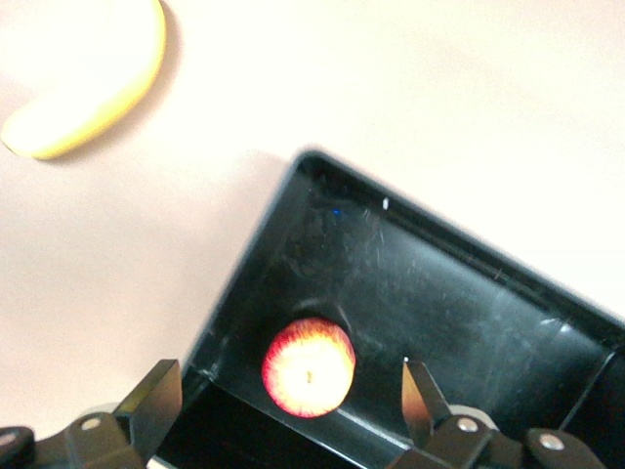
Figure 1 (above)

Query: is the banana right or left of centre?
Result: Left.
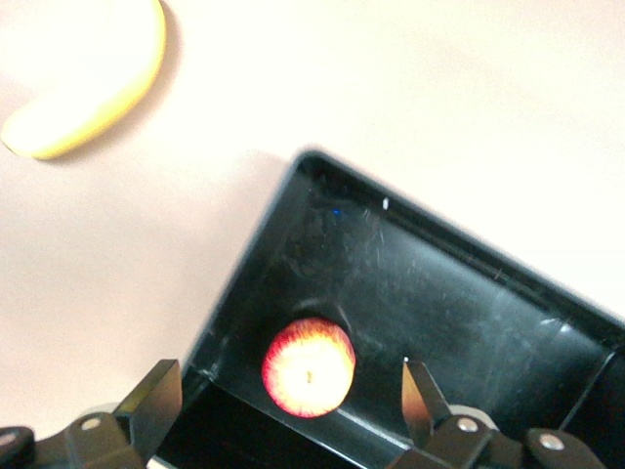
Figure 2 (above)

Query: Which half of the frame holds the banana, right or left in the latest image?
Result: Left.
